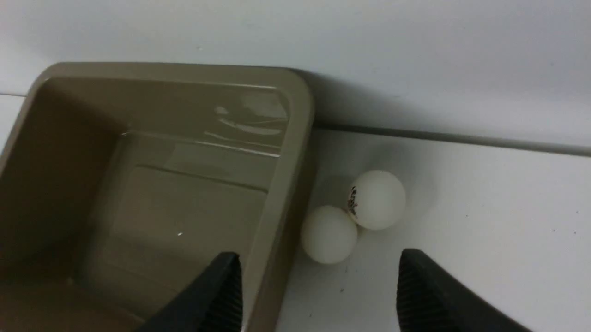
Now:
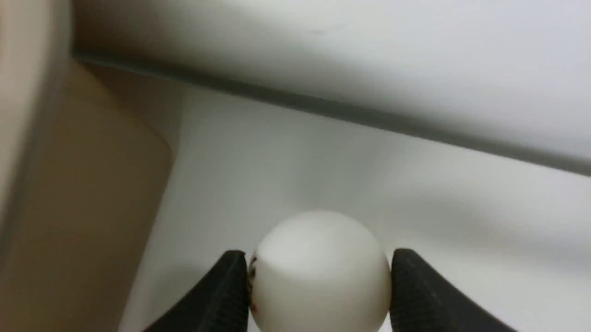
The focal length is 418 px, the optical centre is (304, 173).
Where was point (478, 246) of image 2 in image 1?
[480, 189]
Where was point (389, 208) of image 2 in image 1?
[433, 177]
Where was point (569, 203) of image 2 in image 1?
[522, 163]
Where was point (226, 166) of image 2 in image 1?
[343, 167]
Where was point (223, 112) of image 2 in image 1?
[339, 139]
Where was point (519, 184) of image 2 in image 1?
[496, 157]
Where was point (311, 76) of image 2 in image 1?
[387, 115]
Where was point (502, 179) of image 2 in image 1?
[488, 156]
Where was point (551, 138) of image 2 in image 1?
[510, 133]
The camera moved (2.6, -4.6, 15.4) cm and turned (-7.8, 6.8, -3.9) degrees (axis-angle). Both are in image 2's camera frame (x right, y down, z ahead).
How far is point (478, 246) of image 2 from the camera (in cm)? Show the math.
Match in image 1: (480, 189)
Lens distortion: small
With the camera's turn undone = (480, 189) rotated by (7.8, -6.8, 3.9) degrees = (425, 142)
Shift in y = 142 - 246 = -104 px
Pixels from centre = 142 - 173 = -31 px
Depth = (focal length * move down - pixels from centre * move ahead) / shift = (418 * (-4.6) - (-31) * 15.4) / (-104) = (-1922.8 - (-477.4)) / (-104) = -1445.4 / (-104) = 13.9 cm
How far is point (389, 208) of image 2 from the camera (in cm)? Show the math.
Match in image 1: (433, 177)
Lens distortion: small
With the camera's turn undone = (433, 177) rotated by (7.8, -6.8, 3.9) degrees = (382, 127)
Shift in y = 127 - 208 = -81 px
Pixels from centre = 127 - 173 = -46 px
Depth = (focal length * move down - pixels from centre * move ahead) / shift = (418 * (-4.6) - (-46) * 15.4) / (-81) = (-1922.8 - (-708.4)) / (-81) = -1214.4 / (-81) = 15.0 cm
